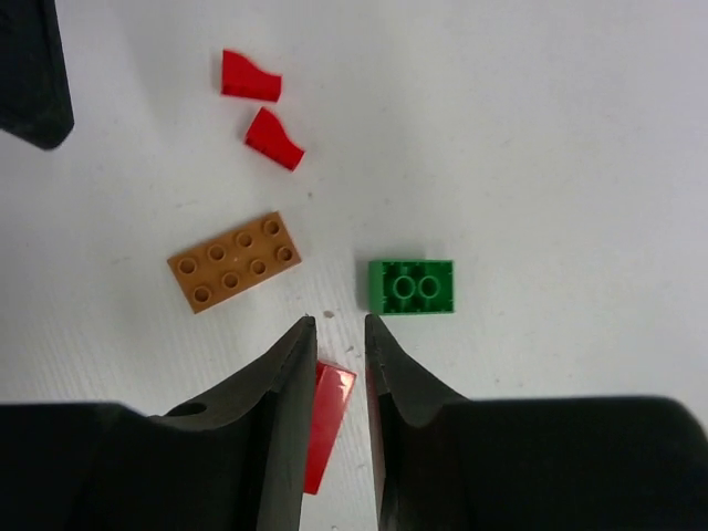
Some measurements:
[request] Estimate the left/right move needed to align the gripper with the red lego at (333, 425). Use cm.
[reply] left by 0.6 centimeters
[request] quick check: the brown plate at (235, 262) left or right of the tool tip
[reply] left
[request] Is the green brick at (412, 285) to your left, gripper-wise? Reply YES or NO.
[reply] NO
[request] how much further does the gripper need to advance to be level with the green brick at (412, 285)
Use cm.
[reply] 7.2 centimeters
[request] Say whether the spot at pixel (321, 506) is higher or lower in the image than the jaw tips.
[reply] lower
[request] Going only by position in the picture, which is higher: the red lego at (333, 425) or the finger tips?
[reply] the finger tips
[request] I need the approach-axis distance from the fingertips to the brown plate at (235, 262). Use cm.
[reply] 7.0 centimeters
